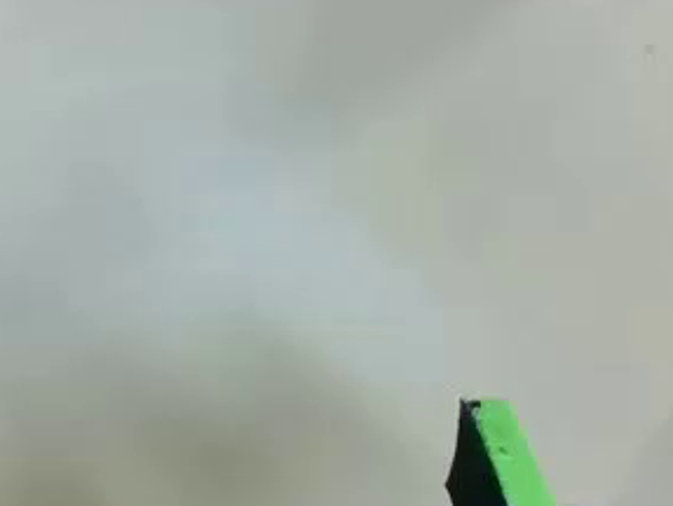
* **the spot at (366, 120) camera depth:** 27 centimeters
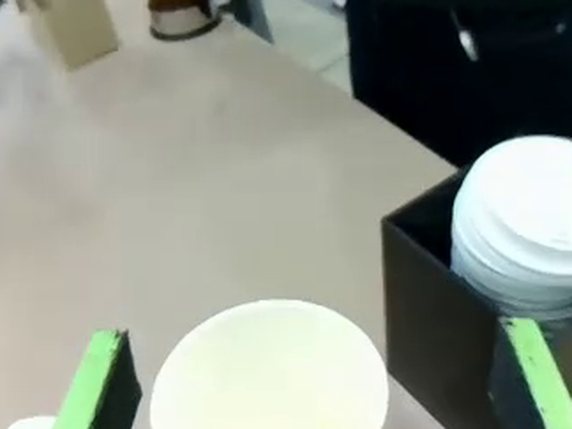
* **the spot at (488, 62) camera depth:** 65 centimeters
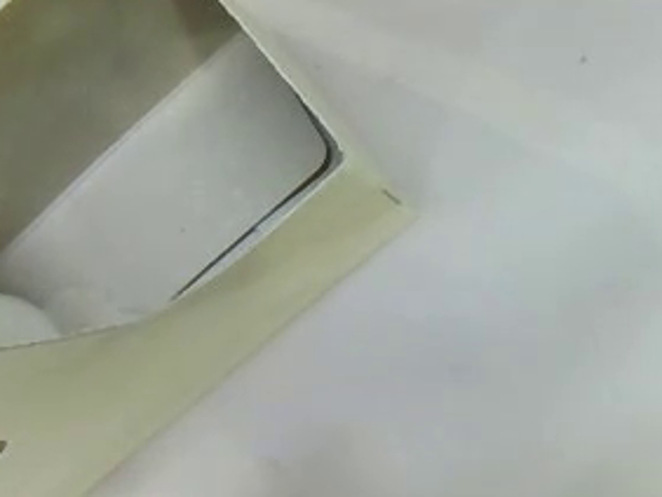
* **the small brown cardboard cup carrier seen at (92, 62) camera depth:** 22 centimeters
